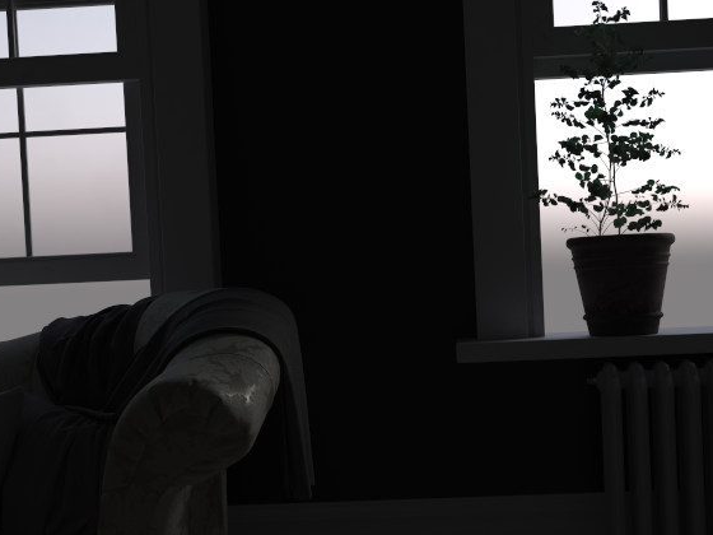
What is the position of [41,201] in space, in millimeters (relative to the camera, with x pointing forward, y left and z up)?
(4248, 1161, 239)

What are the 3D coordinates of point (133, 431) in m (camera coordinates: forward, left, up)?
(2.53, 0.50, -0.37)

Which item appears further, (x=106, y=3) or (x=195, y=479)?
(x=106, y=3)

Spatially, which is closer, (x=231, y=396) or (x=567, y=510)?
(x=231, y=396)

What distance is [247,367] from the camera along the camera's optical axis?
267cm

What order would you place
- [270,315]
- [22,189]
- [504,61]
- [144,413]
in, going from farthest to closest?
1. [22,189]
2. [504,61]
3. [270,315]
4. [144,413]

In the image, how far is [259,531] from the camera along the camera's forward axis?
4.16 metres

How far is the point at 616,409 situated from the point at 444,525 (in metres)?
0.83

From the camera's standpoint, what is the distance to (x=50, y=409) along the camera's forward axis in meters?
3.33

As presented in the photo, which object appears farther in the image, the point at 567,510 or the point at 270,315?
the point at 567,510

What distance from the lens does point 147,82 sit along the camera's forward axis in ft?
13.6

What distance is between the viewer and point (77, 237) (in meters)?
4.23

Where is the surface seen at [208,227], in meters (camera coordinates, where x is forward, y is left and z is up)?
(4.07, 0.53, 0.14)

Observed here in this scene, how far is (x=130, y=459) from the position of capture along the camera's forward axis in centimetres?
253

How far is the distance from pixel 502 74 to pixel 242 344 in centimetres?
168

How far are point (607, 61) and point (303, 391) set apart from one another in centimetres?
150

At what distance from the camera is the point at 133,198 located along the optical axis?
13.7 feet

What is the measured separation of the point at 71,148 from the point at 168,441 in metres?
2.01

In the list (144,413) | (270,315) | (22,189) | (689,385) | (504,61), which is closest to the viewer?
(144,413)

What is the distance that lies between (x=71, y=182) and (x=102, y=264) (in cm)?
32

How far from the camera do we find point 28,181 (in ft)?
14.0

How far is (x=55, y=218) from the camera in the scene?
4.24 meters

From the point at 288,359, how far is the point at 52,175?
5.74ft
